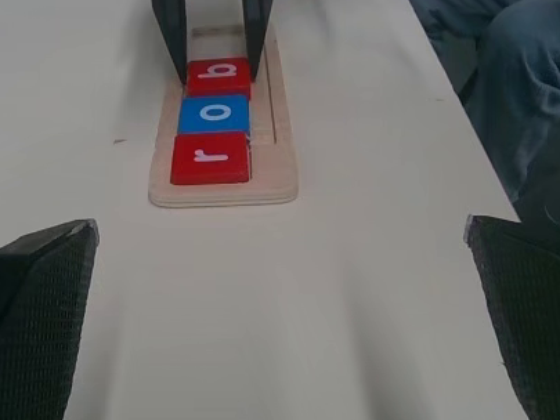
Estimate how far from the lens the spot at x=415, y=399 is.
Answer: 6.2 inches.
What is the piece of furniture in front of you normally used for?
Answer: A table is normally used as a flat surface for putting things on.
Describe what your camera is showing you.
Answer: Two dark gripper fingers reach over a small wooden tray holding red and blue letter blocks on a pale table, with someone's blue denim clothing visible at the upper right.
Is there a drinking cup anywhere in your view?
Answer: No, there is no drinking cup in view.
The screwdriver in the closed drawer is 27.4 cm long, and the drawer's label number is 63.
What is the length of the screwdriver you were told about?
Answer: The screwdriver is 27.4 cm long.
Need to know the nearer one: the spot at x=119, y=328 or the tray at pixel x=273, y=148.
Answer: The spot at x=119, y=328.
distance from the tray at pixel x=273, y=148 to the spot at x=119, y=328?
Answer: 4.2 inches.
